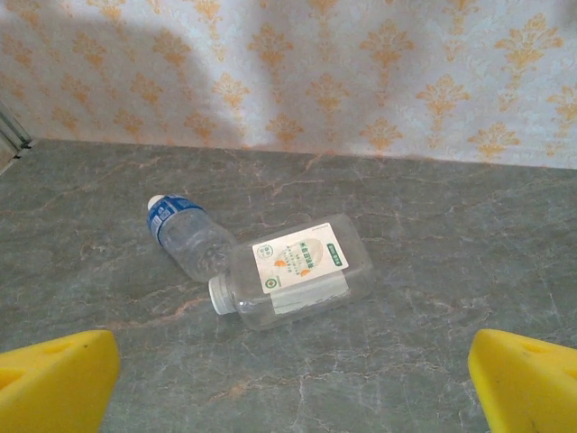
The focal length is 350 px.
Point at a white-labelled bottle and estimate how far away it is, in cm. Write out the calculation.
Position in the image: (297, 272)
Edges: (212, 300), (365, 251)
Size in the image = sqrt((365 - 212)**2 + (300 - 251)**2) = 161 px
Real size ~ 16.0 cm
Distance from the camera = focal length * real size / size in the image = 350 * 16.0 / 161 = 34.8 cm
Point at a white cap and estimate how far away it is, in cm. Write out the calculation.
Position in the image: (223, 304)
Edges: (214, 277), (226, 313)
Size in the image = sqrt((226 - 214)**2 + (313 - 277)**2) = 38 px
Real size ~ 3.9 cm
Distance from the camera = focal length * real size / size in the image = 350 * 3.9 / 38 = 35.9 cm
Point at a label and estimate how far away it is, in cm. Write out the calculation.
Position in the image: (169, 205)
Edges: (150, 230), (187, 199)
Size in the image = sqrt((187 - 150)**2 + (230 - 199)**2) = 48 px
Real size ~ 5.7 cm
Distance from the camera = focal length * real size / size in the image = 350 * 5.7 / 48 = 41.6 cm
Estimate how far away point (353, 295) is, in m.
0.358
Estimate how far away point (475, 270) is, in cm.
37.8
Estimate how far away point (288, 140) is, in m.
0.544
